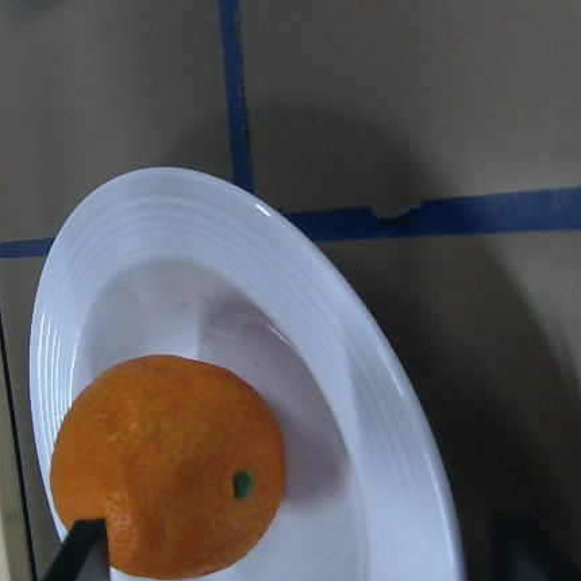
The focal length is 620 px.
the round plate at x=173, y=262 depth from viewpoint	215 mm
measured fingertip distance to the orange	44 mm
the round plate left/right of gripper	left
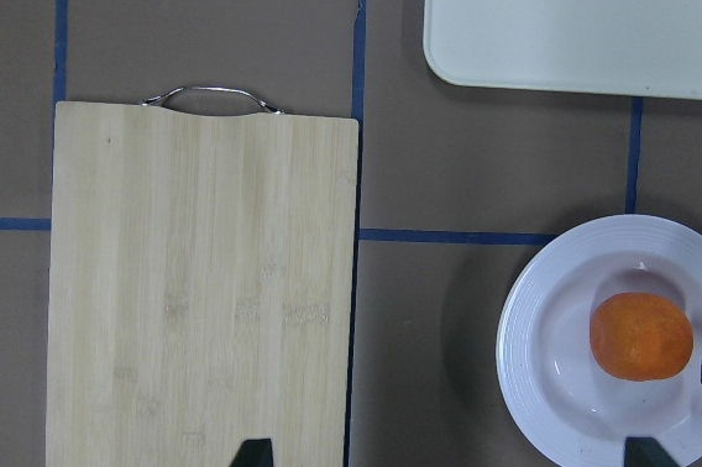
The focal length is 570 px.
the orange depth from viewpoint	435 mm
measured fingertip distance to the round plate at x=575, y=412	369 mm
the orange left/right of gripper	right
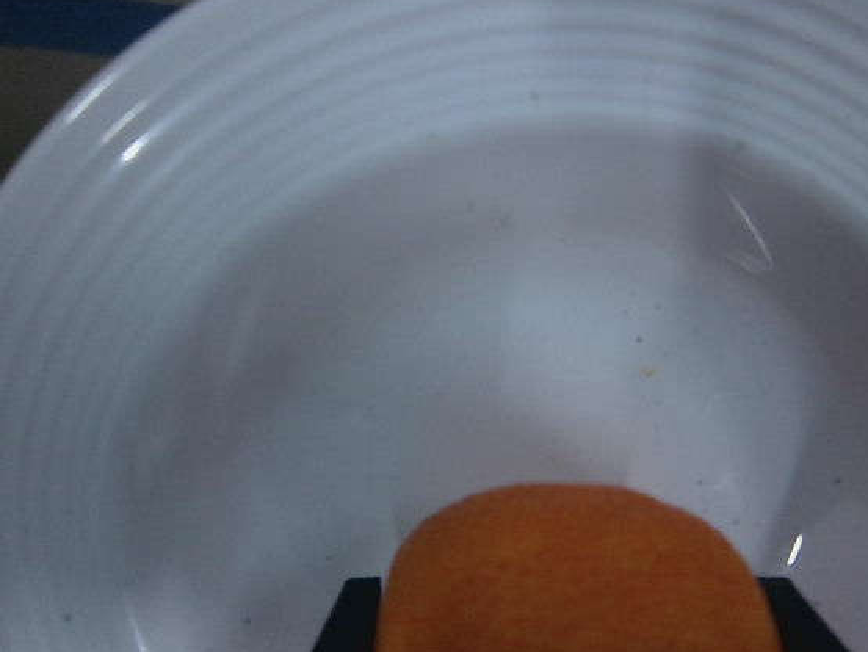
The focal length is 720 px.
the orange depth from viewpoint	118 mm
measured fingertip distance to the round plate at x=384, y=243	89 mm
